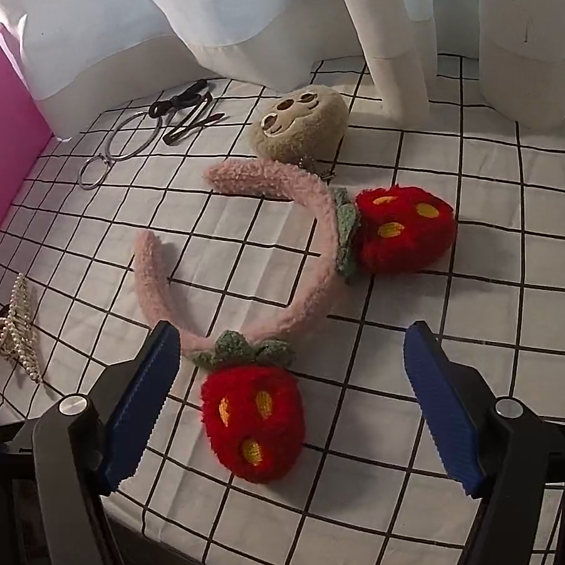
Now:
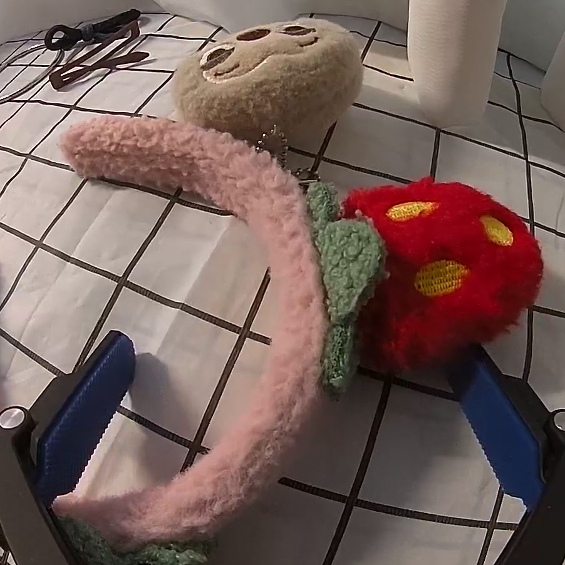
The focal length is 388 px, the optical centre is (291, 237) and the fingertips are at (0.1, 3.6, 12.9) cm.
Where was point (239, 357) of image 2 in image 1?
[305, 264]
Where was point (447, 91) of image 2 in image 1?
[400, 108]
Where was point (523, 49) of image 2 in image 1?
[469, 52]
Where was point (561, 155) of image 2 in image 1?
[490, 126]
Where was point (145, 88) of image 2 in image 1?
[228, 137]
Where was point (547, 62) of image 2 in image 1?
[479, 62]
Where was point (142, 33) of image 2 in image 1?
[213, 97]
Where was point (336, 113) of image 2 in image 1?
[336, 139]
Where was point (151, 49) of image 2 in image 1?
[224, 110]
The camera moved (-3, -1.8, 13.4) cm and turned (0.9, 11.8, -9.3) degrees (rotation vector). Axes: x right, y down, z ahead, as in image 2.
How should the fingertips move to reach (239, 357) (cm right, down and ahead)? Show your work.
In image 1: (305, 264)
Lens distortion: small
Corrected for the turn = (305, 264) rotated by (-0.9, -11.8, 9.3) degrees = (220, 266)
Parallax in y = 266 - 357 = -91 px
Pixels from centre = 266 - 237 = 29 px
Depth = (focal length × move down - pixels from centre × move ahead) / parallax = (388 × (-1.8) - 29 × 13.4) / (-91) = (-698.4 - 388.6) / (-91) = -1087 / (-91) = 11.9 cm
Right of the camera ≈ -1.7 cm
Down from the camera ≈ 3.9 cm
Offset = (right, down, depth) - fingertips = (-1.7, 3.9, 11.9) - (0.1, 3.6, 12.9) = (-1.8, 0.3, -1.0) cm
If I closed now, would that point be between the fingertips? yes
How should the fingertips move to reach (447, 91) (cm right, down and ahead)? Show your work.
In image 1: (400, 108)
Lens distortion: large, but it has little effect on this depth
Corrected for the turn = (400, 108) rotated by (-0.9, -11.8, 9.3) degrees = (335, 132)
Parallax in x = 335 - 447 = -112 px
Pixels from centre = 335 - 291 = 44 px
Depth = (focal length × move right - pixels from centre × move ahead) / parallax = (388 × (-3) - 44 × 13.4) / (-112) = (-1164 - 589.6) / (-112) = -1753.6 / (-112) = 15.7 cm
Right of the camera ≈ 7.0 cm
Down from the camera ≈ -6.6 cm
Offset = (right, down, depth) - fingertips = (7.0, -6.6, 15.7) - (0.1, 3.6, 12.9) = (6.9, -10.2, 2.8) cm
If I closed now, would that point be between the fingertips? no
